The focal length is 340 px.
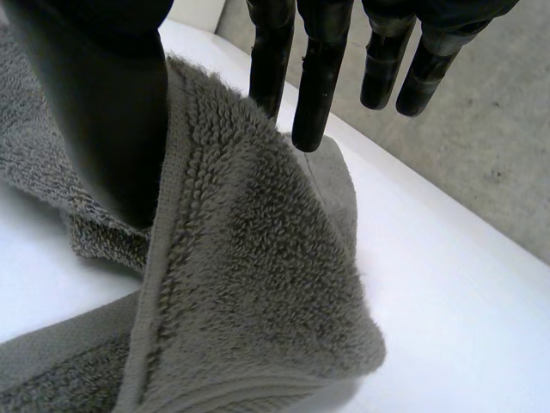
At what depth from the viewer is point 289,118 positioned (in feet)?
2.036

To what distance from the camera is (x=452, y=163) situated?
613 mm

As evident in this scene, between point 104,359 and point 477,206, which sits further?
point 477,206

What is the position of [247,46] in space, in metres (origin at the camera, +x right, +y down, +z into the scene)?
(-0.062, -0.409, 0.875)

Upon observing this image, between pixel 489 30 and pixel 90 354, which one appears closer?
pixel 90 354

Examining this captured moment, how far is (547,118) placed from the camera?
1.711ft

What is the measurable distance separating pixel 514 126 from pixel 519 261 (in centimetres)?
21.9

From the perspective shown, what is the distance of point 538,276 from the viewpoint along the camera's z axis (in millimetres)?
503

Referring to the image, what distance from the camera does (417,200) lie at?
0.544 meters

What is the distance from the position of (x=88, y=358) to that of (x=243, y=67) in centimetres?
72.6

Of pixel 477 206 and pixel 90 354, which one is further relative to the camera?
pixel 477 206

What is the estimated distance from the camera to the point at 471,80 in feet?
1.899

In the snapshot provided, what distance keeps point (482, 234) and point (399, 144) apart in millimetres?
227

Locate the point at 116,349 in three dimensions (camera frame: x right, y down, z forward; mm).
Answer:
(-62, 58, 134)

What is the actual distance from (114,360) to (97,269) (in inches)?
3.27

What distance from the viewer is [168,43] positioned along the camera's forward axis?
648 millimetres

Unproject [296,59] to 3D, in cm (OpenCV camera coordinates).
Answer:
(5.8, -33.5, 78.8)

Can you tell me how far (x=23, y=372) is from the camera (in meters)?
0.121

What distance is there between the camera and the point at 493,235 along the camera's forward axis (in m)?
0.551

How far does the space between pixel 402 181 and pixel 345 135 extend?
143 mm

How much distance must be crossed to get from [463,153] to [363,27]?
31.9cm
